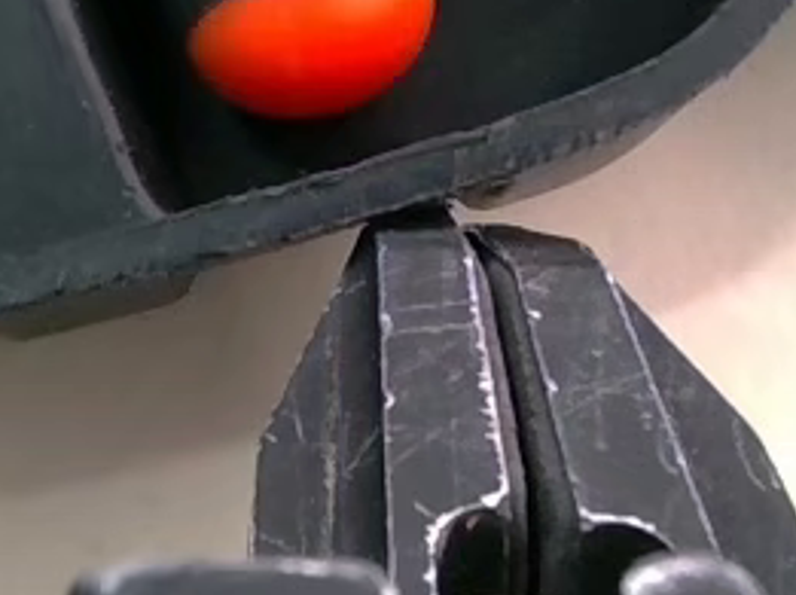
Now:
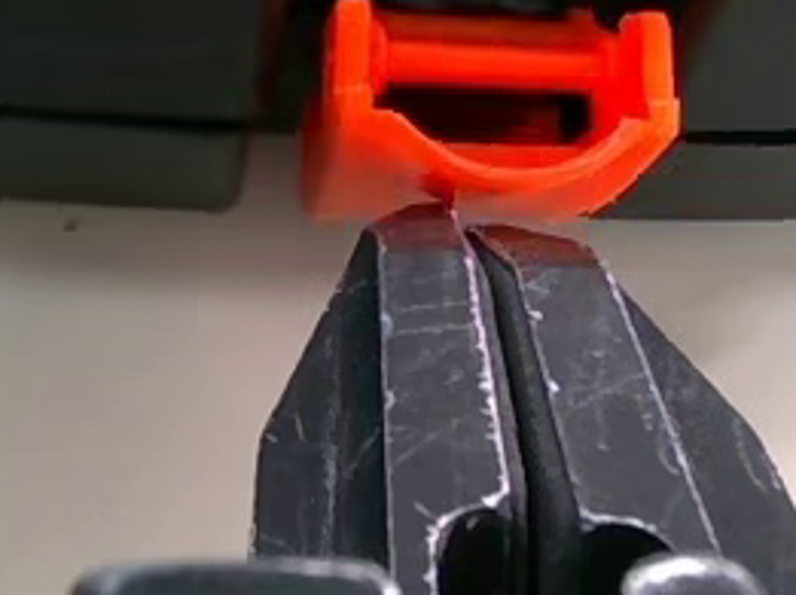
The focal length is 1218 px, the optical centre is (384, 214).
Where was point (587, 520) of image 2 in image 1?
on the gripper
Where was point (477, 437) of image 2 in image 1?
on the gripper
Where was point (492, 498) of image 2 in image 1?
on the gripper
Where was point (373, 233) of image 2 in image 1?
on the gripper
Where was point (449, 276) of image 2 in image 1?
on the gripper
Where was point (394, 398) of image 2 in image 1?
on the gripper
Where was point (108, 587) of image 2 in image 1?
on the gripper
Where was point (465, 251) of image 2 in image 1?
on the gripper
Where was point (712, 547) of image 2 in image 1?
on the gripper
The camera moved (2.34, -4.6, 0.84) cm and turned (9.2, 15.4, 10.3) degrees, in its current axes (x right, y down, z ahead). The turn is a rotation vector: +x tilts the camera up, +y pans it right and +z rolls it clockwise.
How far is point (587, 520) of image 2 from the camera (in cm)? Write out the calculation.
In image 1: it moves with the camera, so can't triangulate
Depth by eye ≈ 6.2 cm
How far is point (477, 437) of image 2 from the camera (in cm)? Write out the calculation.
In image 1: it moves with the camera, so can't triangulate
Depth by eye ≈ 6.7 cm
